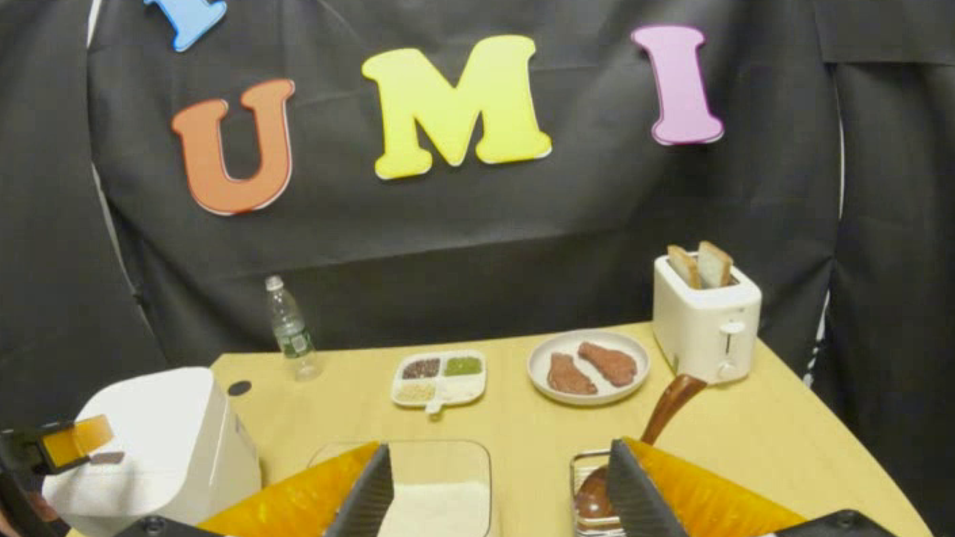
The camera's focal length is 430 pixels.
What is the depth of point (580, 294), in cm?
88.0
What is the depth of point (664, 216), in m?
0.830
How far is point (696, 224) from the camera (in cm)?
83.3
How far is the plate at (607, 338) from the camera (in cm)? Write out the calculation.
Physical size ≈ 19.8 cm
Edges: (528, 367), (649, 367)
Apparent size = 649 − 528 = 121 px
Distance from the camera = focal length × physical size ÷ apparent size = 430 × 19.8 ÷ 121 = 70.4 cm
